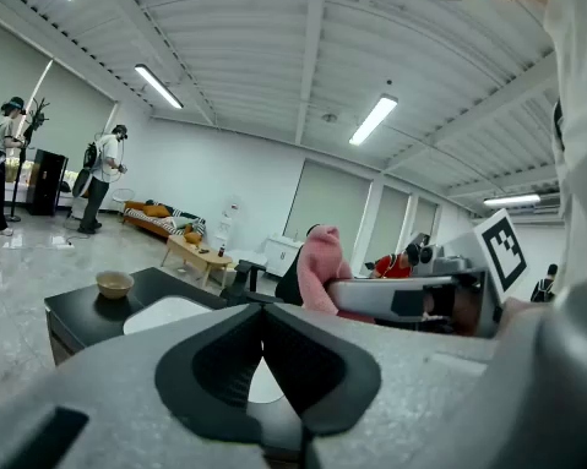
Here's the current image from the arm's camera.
The photo places the surface at (281, 218) at a depth of 3.71 metres.
Looking through the camera, the surface at (207, 258) is about 1.96 metres away.
Going straight from the surface at (408, 316) to the surface at (281, 218) covers 3.61 metres.
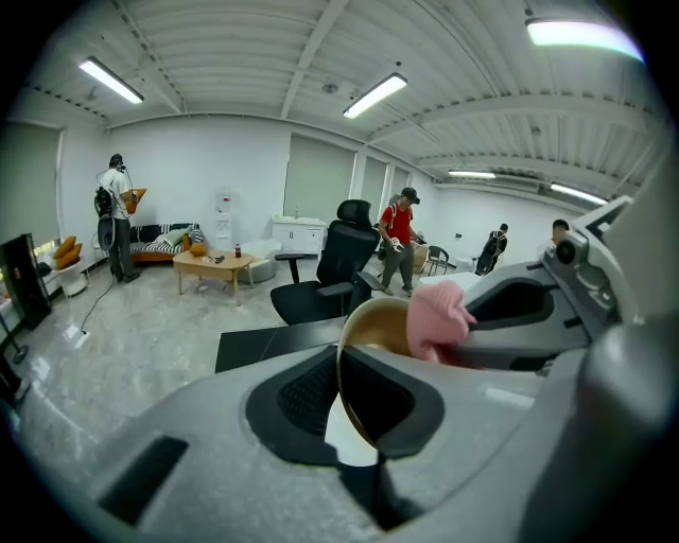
The photo places the surface at (417, 225) at a depth of 4.78 metres.
Looking through the camera, the surface at (302, 152) is about 2.83 metres away.
Going straight from the surface at (257, 283) to the surface at (417, 225) covers 4.81 metres.
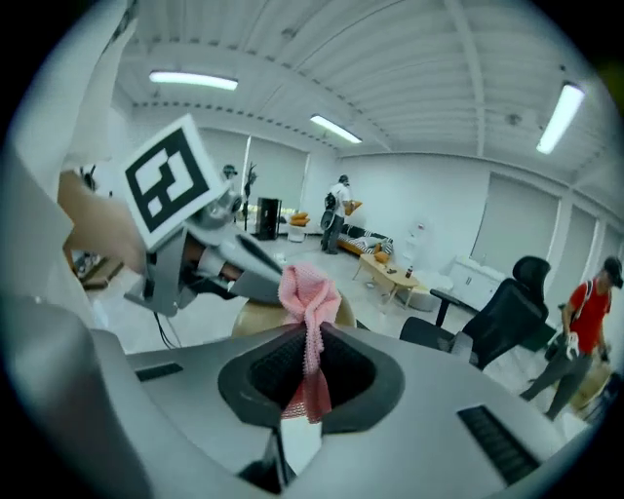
The photo places the surface at (337, 283) at a depth of 2.24 metres.
Looking through the camera, the surface at (280, 133) is about 3.05 metres away.
Going straight from the surface at (280, 133) to the surface at (337, 283) covers 3.75 metres.
